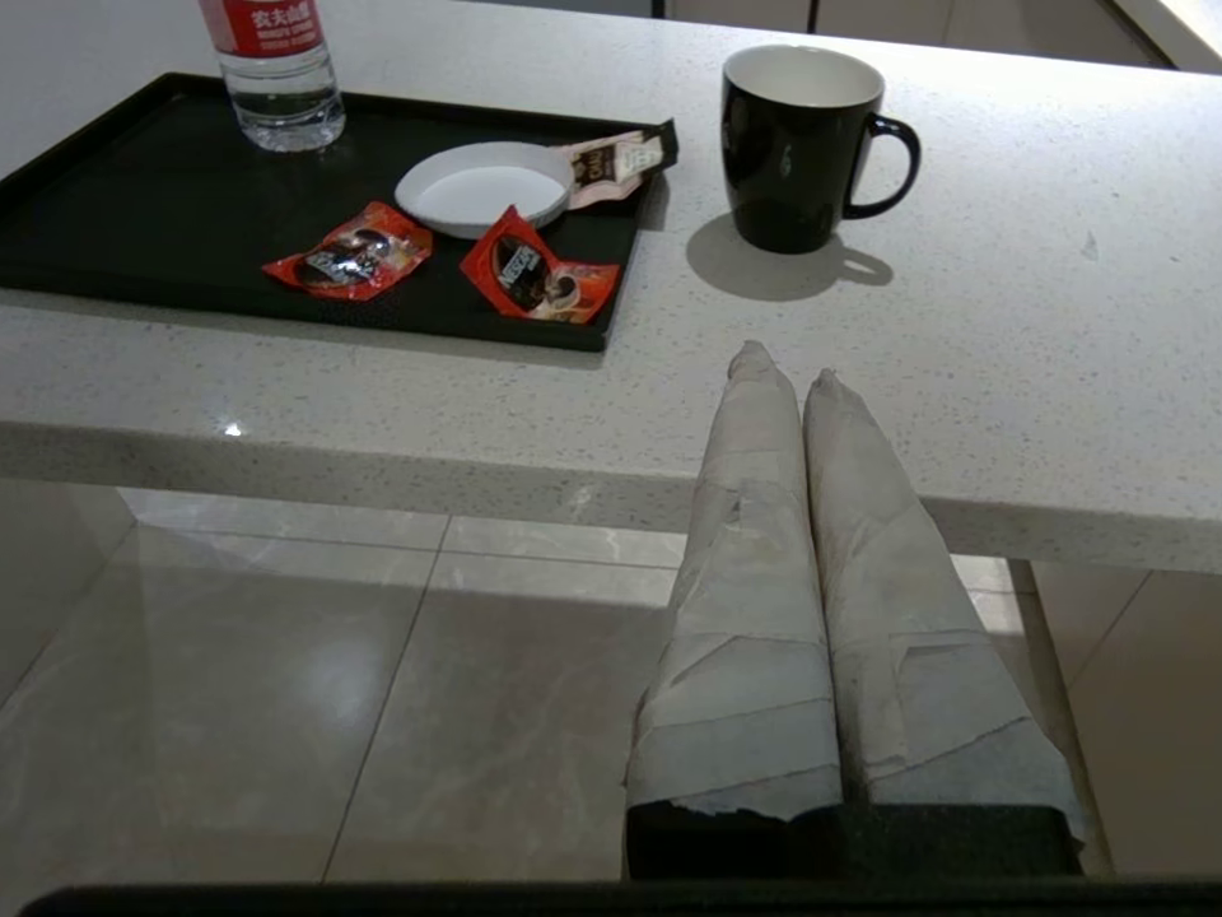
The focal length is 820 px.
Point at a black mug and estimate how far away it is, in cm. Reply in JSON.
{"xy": [802, 143], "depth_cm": 42.7}
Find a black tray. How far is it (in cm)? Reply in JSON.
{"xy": [153, 218], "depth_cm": 45.2}
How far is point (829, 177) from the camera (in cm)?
44.7
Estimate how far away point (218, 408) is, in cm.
35.7
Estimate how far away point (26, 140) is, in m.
0.493
